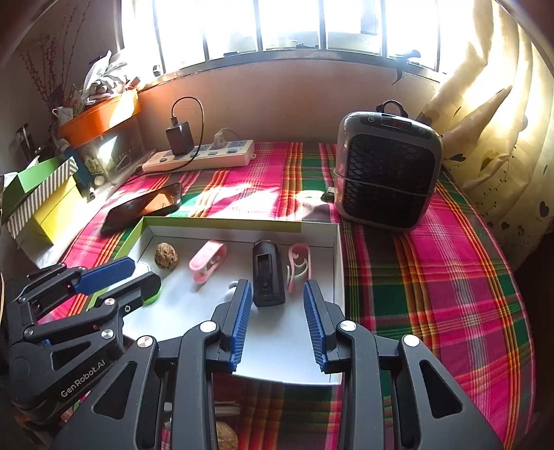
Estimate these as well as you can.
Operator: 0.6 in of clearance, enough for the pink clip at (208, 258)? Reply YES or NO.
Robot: NO
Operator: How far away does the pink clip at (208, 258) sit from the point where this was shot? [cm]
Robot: 20 cm
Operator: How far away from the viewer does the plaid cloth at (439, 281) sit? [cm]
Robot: 18 cm
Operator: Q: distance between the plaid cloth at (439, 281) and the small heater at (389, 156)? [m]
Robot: 0.15 m
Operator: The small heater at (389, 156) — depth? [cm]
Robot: 18 cm
